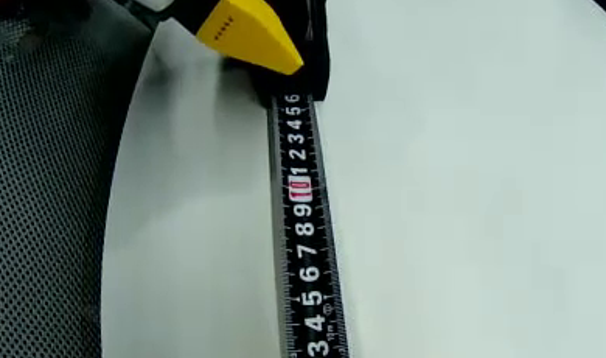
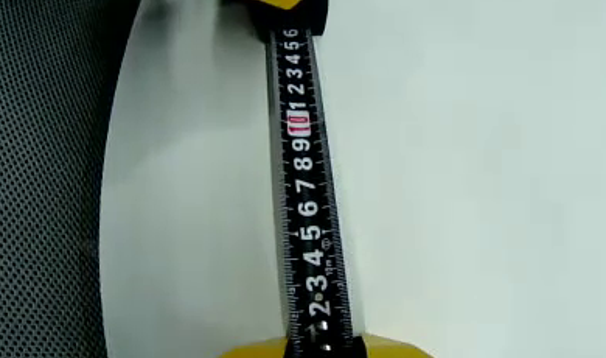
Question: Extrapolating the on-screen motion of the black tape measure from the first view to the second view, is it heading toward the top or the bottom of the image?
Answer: the top

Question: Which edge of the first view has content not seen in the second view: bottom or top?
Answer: top

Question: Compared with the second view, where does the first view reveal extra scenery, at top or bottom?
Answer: top

